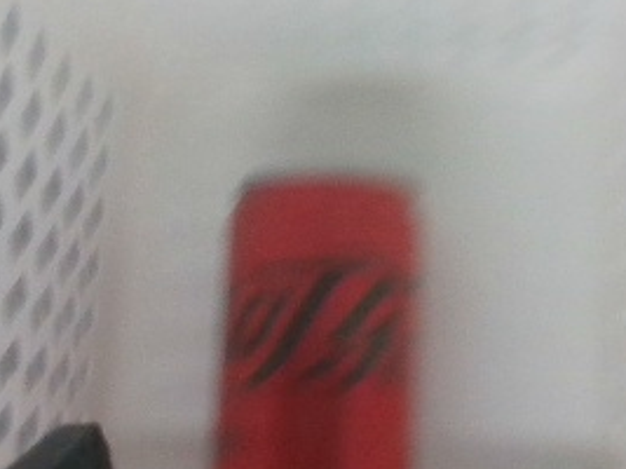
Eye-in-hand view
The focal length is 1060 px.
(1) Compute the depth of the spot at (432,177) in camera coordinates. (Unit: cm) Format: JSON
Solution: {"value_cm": 31.8}
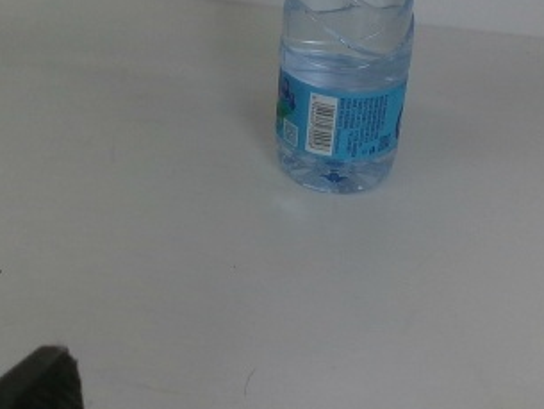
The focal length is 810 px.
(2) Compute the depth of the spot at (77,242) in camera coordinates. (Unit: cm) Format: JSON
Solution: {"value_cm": 38.3}
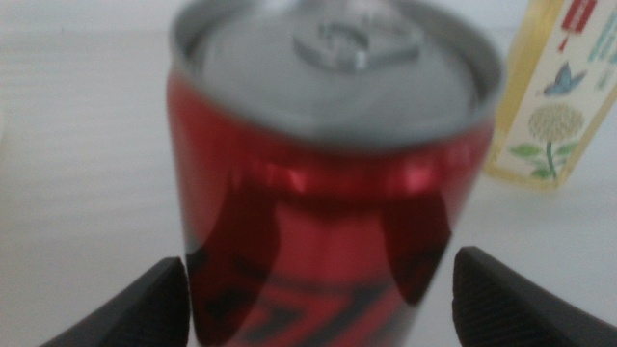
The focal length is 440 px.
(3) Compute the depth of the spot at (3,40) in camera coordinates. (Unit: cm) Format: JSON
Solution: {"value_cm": 37.7}
